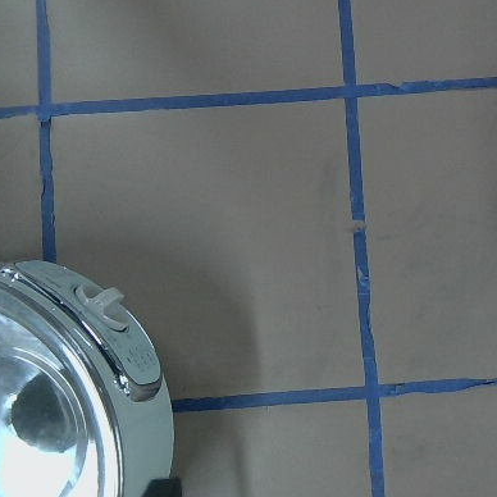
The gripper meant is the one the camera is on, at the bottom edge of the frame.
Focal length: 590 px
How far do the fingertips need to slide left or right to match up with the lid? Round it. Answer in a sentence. My estimate is 22 cm left.
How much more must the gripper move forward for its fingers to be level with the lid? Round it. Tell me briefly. 25 cm.
